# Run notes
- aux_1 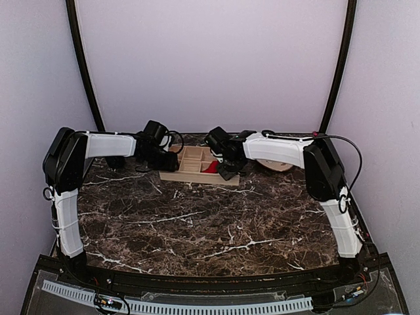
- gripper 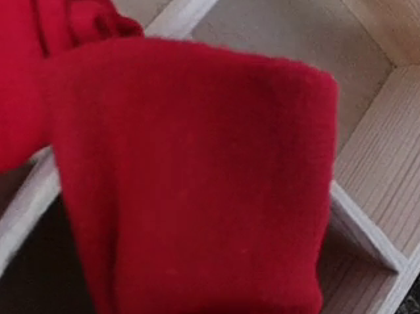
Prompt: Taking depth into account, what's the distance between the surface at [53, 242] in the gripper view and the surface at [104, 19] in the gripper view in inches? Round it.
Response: 3 inches

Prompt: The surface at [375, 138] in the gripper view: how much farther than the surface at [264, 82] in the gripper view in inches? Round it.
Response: 3 inches

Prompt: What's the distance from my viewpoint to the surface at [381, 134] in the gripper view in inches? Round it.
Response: 5 inches

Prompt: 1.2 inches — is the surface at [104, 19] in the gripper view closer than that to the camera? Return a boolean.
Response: false

